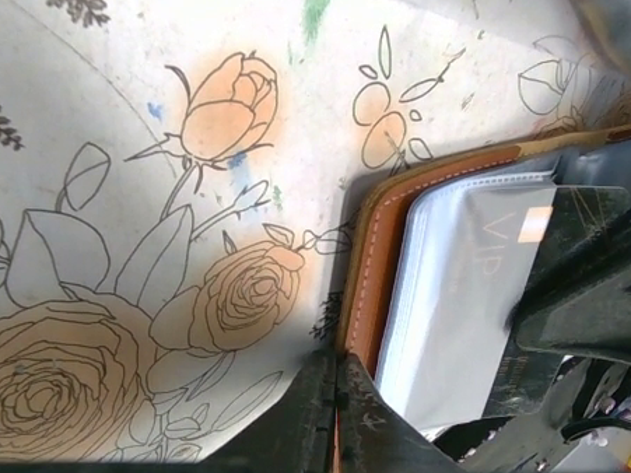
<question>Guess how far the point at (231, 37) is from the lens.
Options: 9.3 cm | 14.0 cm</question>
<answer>9.3 cm</answer>
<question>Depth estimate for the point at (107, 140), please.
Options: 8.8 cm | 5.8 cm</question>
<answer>8.8 cm</answer>
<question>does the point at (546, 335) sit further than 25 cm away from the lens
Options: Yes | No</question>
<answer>No</answer>
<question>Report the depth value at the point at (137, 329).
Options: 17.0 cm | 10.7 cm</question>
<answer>10.7 cm</answer>
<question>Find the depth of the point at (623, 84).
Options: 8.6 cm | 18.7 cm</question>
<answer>18.7 cm</answer>
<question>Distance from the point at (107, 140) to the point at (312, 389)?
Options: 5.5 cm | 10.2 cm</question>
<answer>5.5 cm</answer>
